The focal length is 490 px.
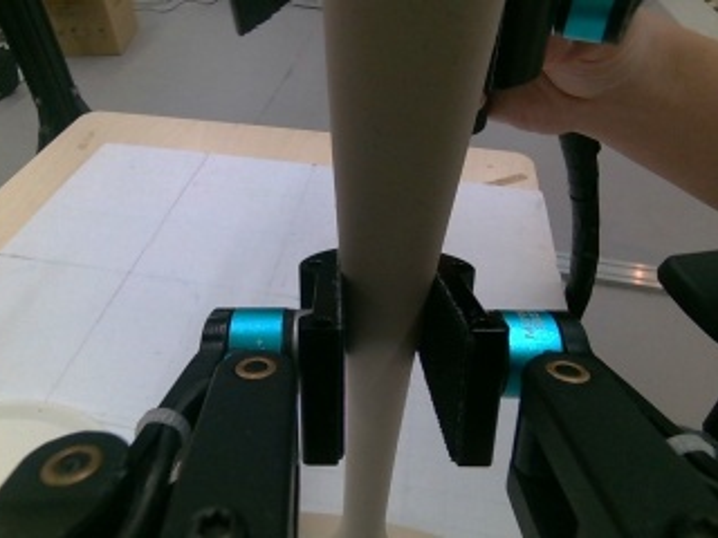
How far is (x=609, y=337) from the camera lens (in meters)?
1.187

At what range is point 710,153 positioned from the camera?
27.8 cm

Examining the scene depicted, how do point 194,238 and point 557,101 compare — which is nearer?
point 557,101

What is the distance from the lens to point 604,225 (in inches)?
57.99

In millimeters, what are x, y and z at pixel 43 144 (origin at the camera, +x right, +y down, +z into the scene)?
(-841, -332, 1249)

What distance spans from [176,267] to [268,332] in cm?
37.4

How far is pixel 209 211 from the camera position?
1.567 feet

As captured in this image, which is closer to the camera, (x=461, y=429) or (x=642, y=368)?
(x=461, y=429)

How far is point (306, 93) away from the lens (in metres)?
2.008

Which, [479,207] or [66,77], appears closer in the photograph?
[479,207]

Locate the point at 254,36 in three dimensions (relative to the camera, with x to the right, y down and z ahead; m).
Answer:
(-0.525, -1.166, 2.412)

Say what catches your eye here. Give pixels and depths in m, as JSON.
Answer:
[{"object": "spoon", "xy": [387, 202], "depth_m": 0.072}]

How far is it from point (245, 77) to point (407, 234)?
222.7cm

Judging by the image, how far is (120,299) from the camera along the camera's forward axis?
1.289ft

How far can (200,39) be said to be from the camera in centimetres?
237.1

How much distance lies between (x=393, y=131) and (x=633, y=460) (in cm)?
4.7

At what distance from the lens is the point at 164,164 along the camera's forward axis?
1.745 ft

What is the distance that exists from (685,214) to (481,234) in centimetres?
138.0
